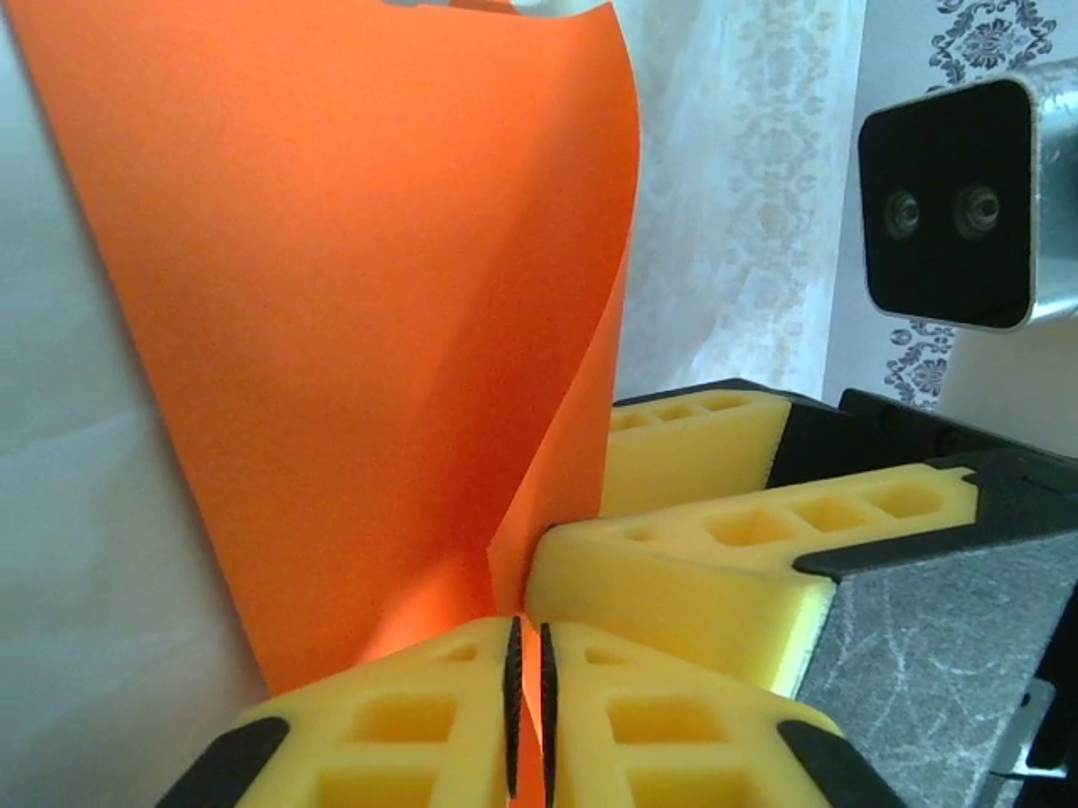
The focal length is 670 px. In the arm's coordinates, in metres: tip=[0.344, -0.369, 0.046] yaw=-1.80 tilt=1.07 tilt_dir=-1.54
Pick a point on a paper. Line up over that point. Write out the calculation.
Paper: at (371, 337)
Spot straight below the gripper: (418, 612)
Offset right in the image ≈ -0.005 m
Offset up in the image ≈ 0.043 m
Image right, in the arm's axes = (cos(yaw), sin(yaw)) = (cos(-1.80), sin(-1.80)) = (-0.227, -0.974)
Image up, in the arm's axes = (-sin(yaw), cos(yaw)) = (0.974, -0.227)
Move = offset right * image right + offset up * image up = -0.005 * (-0.227, -0.974) + 0.043 * (0.974, -0.227) = (0.043, -0.005) m
Target = tip + move = (0.344, -0.369) + (0.043, -0.005) = (0.387, -0.374) m
Distance to move = sqrt(0.043^2 + (-0.005)^2) = 0.043 m
Lined up already (within 0.02 m)? 0.043 >= 0.02, so no
